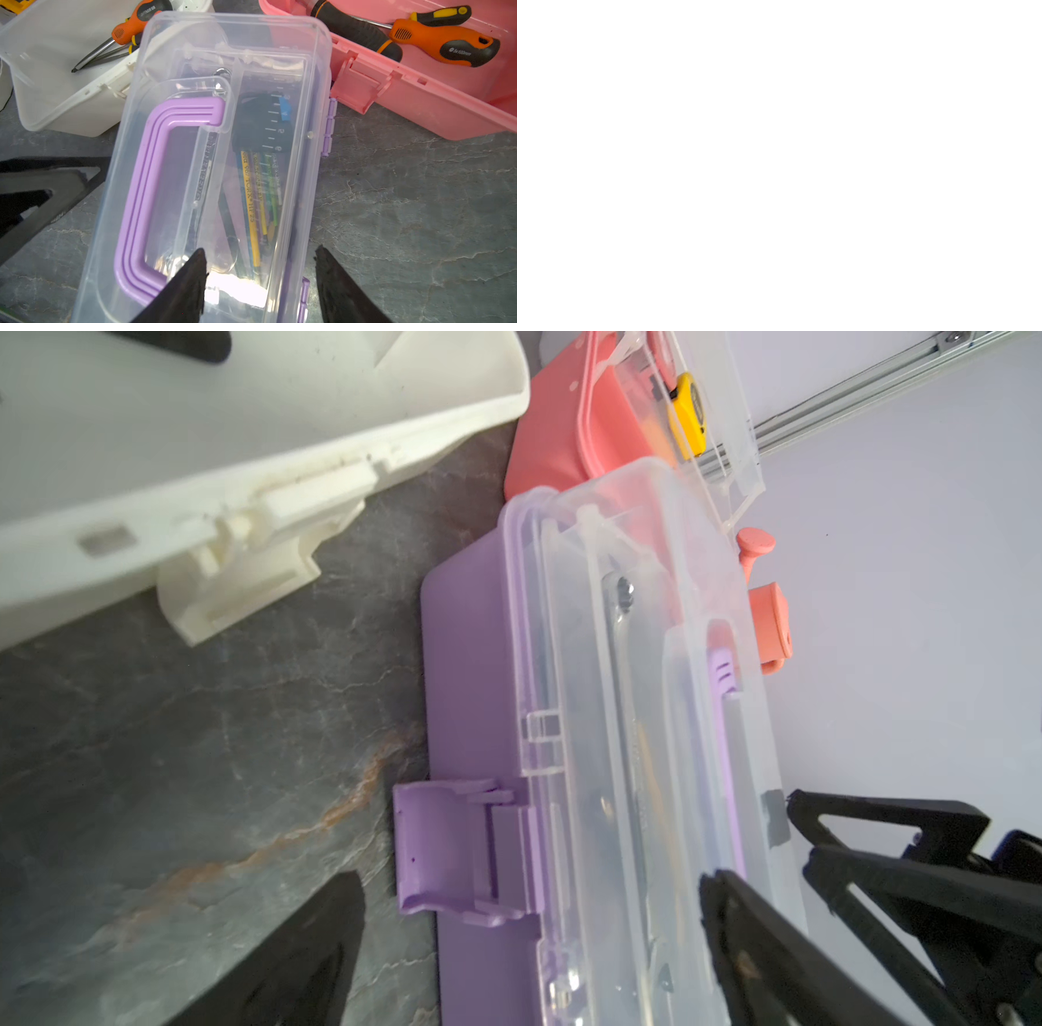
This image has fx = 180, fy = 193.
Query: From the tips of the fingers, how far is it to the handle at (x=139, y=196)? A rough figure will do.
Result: 87 millimeters
